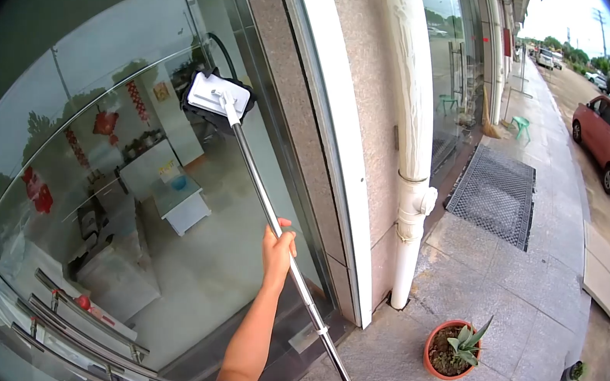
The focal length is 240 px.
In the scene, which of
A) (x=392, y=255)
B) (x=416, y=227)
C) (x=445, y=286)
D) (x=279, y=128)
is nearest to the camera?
(x=279, y=128)

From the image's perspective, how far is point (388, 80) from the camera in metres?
0.635

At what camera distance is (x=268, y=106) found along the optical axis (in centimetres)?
66.5

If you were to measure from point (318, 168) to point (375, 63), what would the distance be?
0.347m

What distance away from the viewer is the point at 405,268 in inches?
41.37

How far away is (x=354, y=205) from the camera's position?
0.662m

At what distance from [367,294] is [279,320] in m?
0.764

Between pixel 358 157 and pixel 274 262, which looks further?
pixel 358 157

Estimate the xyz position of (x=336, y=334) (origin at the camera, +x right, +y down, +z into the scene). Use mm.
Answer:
(203, 898, 1278)

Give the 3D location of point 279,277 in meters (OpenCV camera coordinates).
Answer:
(-0.045, 0.154, 0.398)

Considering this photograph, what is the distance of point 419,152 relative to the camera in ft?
2.225

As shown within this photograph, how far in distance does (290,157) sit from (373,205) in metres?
0.336

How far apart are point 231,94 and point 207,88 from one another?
0.061 m

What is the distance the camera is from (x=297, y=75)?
0.490 meters

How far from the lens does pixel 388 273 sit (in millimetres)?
1216

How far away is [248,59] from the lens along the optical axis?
0.589m

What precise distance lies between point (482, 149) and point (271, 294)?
3023 millimetres

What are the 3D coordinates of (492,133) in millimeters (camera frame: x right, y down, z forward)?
(2535, -820, 2412)

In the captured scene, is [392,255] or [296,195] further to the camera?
[392,255]

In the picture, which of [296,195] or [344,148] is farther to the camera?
[296,195]

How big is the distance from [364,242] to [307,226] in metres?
0.268

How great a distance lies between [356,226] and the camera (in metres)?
0.713

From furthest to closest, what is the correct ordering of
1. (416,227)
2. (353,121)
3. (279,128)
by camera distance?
1. (416,227)
2. (279,128)
3. (353,121)
